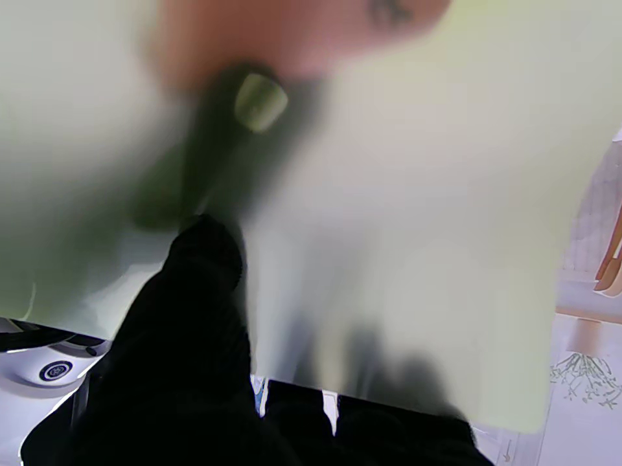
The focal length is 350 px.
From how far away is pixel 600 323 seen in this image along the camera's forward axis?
496 millimetres

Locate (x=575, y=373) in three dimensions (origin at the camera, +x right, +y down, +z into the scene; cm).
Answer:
(37.1, 19.8, 50.4)

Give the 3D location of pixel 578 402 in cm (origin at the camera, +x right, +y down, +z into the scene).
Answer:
(37.0, 23.4, 49.3)

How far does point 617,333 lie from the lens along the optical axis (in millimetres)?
481

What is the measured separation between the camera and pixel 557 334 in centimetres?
52.9

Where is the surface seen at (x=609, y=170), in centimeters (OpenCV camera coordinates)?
(40.2, -8.4, 49.7)

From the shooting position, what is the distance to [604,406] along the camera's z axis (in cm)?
47.2

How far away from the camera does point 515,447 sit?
0.530 meters

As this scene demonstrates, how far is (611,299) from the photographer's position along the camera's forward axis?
1.608 ft

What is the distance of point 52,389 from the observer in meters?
0.147

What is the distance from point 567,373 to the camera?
0.510 metres

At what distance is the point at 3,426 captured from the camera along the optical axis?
0.455ft

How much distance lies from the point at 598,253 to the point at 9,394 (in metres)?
0.637
